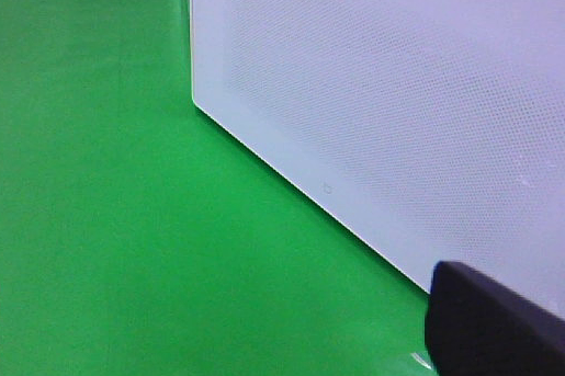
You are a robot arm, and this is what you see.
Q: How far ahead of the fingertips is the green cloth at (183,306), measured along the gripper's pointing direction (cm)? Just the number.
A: 24.7
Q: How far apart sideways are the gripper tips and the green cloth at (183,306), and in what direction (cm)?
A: 1.8 left
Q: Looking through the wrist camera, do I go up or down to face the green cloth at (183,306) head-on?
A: down
